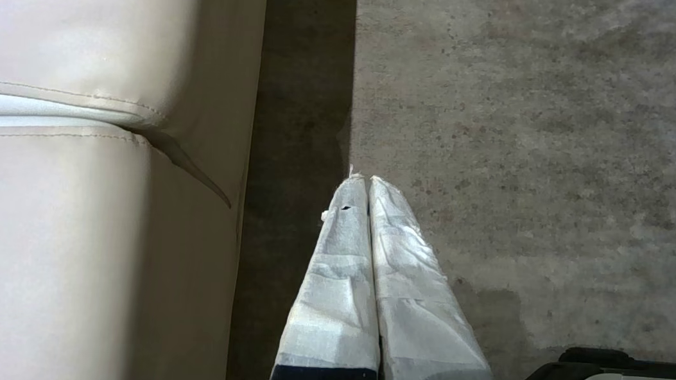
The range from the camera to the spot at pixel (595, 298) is 63.4 cm.
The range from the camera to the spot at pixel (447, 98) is 72.5 cm.
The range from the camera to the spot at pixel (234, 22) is 39.0 cm.
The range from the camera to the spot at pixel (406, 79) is 73.6 cm.
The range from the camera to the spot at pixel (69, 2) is 26.9 cm.
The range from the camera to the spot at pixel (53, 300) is 21.3 cm.
